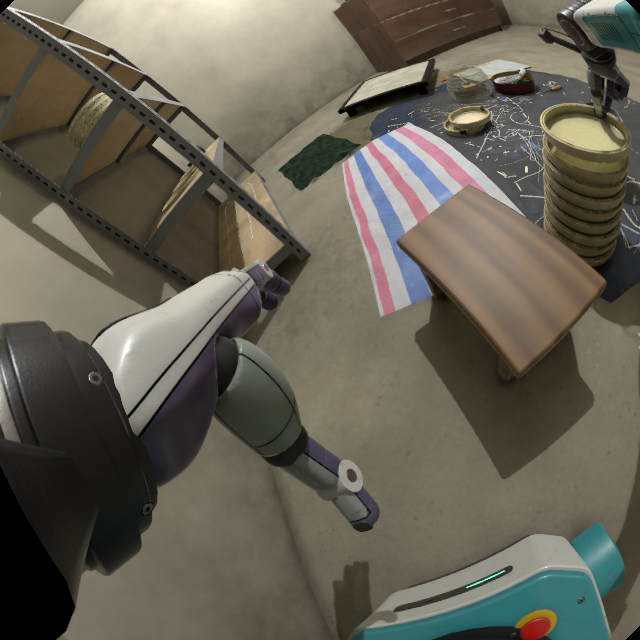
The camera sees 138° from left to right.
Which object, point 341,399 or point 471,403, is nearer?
point 471,403

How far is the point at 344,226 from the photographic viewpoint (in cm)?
86.5

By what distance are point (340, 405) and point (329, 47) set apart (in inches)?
109.51

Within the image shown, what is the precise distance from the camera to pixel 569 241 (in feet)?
1.160

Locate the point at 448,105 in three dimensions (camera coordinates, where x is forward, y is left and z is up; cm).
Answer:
(86.6, -60.6, 101.2)

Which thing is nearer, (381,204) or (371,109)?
(381,204)

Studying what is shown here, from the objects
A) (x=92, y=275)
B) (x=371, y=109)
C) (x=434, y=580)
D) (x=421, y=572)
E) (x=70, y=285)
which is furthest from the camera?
(x=371, y=109)

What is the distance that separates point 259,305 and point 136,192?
1167mm

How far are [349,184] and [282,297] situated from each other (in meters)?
0.537

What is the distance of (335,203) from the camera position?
3.168 ft

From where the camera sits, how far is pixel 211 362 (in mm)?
70

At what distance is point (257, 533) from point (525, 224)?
0.760m

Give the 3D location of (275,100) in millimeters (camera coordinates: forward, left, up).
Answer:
(1769, 392, 1934)

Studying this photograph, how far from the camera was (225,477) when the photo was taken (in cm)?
47.5

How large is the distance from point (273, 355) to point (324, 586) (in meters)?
0.647

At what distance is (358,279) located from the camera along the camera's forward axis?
720 millimetres

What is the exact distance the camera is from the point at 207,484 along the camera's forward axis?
16.81 inches

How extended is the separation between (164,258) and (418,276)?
79.6 centimetres

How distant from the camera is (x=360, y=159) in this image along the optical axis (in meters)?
1.027

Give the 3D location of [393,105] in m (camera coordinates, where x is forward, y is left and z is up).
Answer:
(1.153, -0.426, 1.243)

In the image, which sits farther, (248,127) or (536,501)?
(248,127)

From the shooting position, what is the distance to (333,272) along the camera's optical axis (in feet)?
2.600

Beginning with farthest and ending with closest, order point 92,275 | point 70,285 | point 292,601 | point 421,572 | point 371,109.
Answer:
point 371,109 > point 92,275 > point 70,285 > point 292,601 > point 421,572
